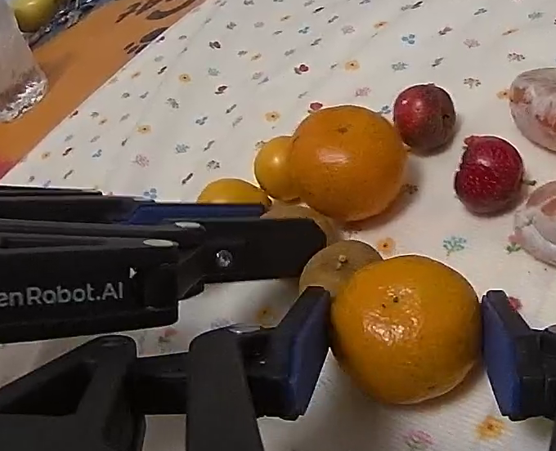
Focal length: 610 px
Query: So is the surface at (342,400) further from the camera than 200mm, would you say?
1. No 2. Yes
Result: 1
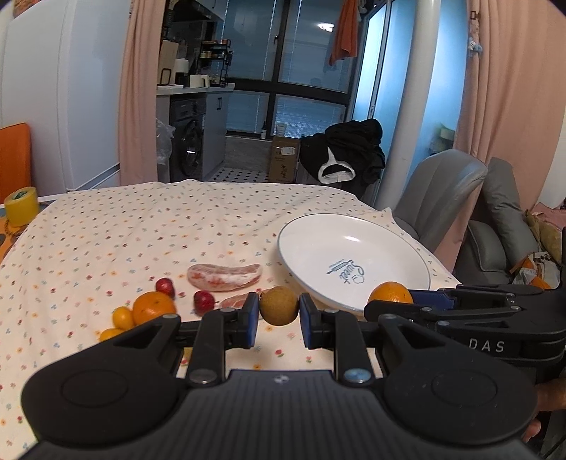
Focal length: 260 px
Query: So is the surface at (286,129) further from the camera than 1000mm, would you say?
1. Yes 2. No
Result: 1
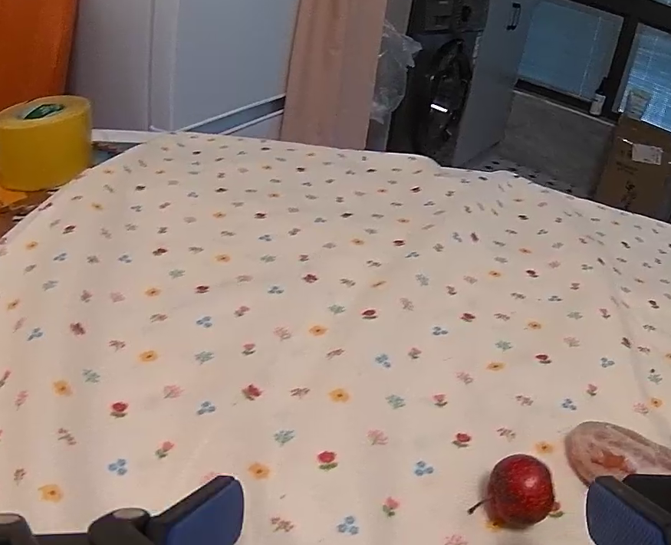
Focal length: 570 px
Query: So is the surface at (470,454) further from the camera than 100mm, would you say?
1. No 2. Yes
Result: 2
